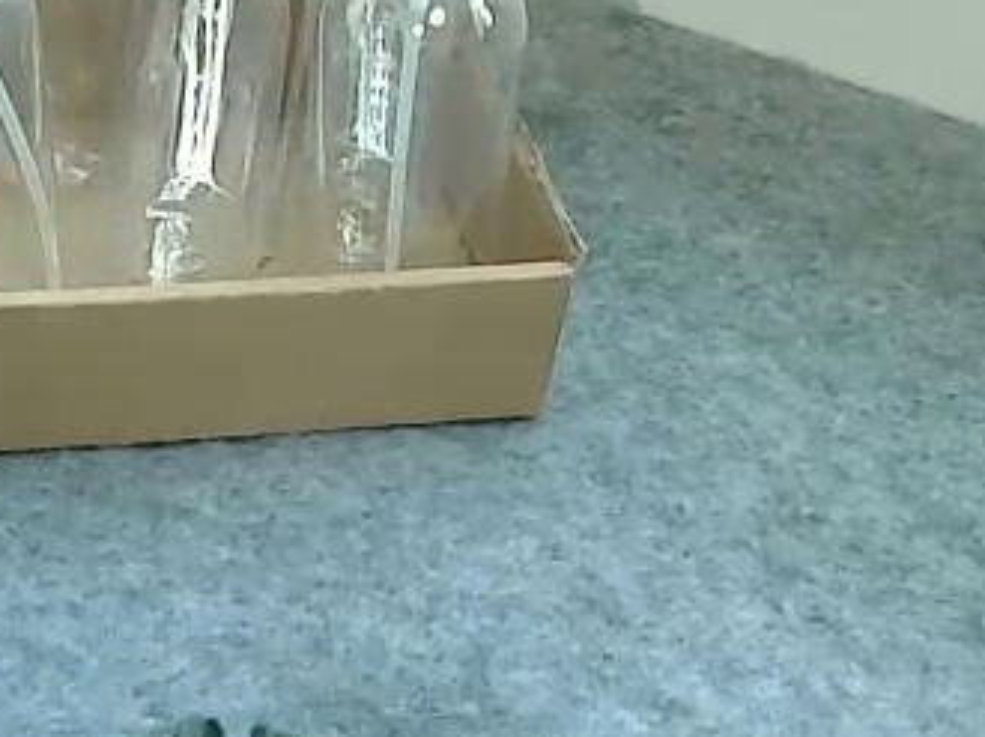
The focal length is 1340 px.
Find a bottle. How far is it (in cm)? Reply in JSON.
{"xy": [425, 16], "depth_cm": 26.7}
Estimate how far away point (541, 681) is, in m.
0.25
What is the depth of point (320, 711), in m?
0.24
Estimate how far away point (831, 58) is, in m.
0.44
